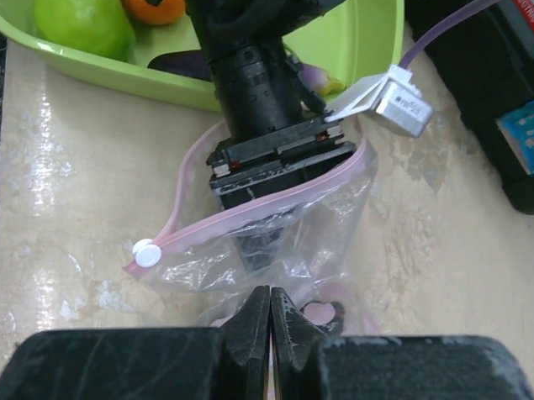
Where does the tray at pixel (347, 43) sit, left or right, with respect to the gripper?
right
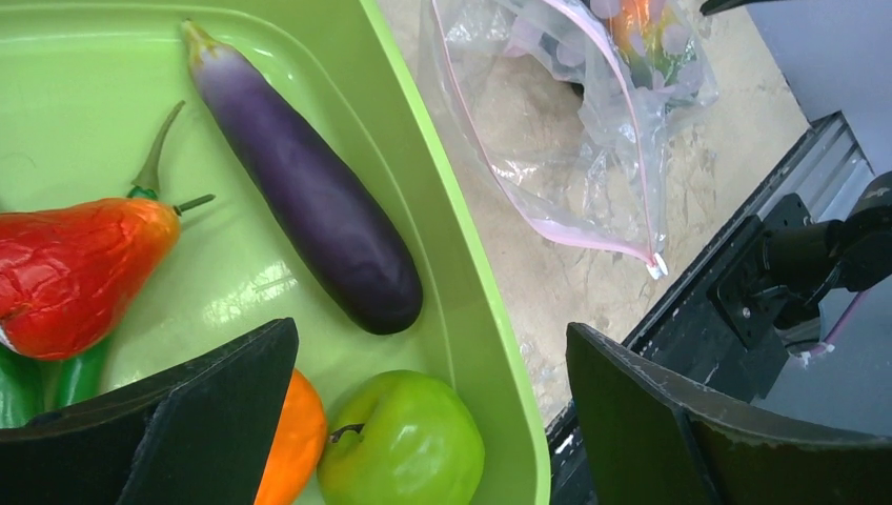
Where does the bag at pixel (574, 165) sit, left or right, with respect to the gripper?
right
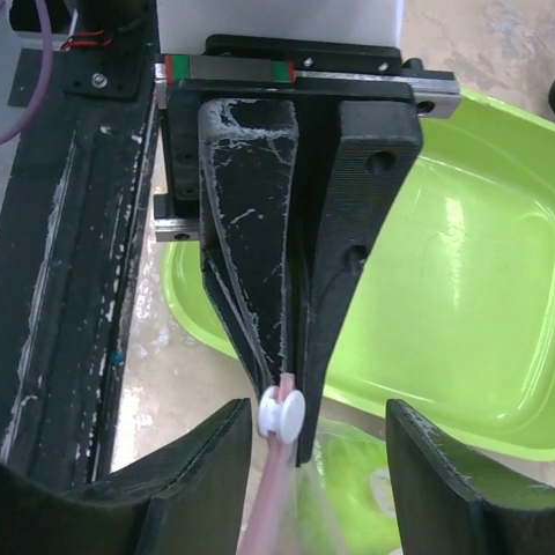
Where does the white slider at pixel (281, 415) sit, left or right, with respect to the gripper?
left
